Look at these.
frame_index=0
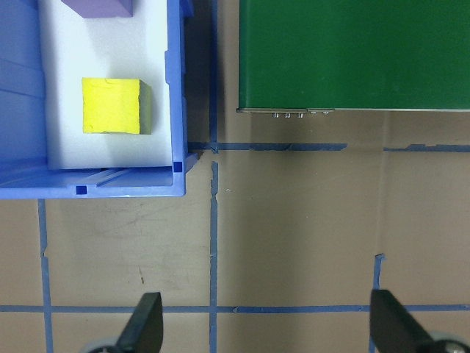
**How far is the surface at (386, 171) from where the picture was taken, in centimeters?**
48.0 centimeters

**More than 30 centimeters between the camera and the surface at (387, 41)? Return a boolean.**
true

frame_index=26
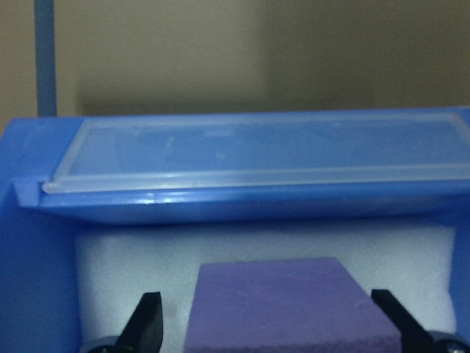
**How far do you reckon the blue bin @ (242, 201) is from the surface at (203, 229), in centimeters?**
4.5 centimeters

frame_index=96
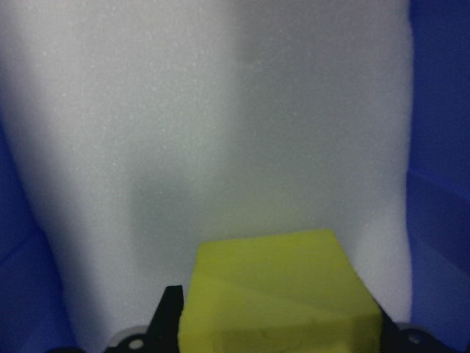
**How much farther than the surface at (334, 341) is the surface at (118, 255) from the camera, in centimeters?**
4.8 centimeters

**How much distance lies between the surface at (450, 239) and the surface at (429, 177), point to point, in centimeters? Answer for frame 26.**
5.9 centimeters

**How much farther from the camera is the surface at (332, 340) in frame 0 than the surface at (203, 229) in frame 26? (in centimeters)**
35.6 centimeters

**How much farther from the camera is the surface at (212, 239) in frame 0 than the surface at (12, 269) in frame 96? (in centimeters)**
35.5 centimeters

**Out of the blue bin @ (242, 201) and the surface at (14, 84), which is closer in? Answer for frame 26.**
the blue bin @ (242, 201)

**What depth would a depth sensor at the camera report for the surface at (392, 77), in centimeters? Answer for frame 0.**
39.1 centimeters

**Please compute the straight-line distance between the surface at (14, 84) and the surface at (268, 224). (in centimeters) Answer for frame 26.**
14.9 centimeters

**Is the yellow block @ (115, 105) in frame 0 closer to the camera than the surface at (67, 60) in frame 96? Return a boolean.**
false

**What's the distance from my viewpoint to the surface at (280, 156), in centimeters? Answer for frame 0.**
47.6 centimeters

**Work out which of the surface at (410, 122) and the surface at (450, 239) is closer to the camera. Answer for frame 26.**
the surface at (410, 122)

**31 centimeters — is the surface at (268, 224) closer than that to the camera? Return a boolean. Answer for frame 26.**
true

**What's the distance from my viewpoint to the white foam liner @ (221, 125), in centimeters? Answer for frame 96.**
14.8 centimeters

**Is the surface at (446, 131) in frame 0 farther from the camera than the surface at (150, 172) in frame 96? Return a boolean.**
true

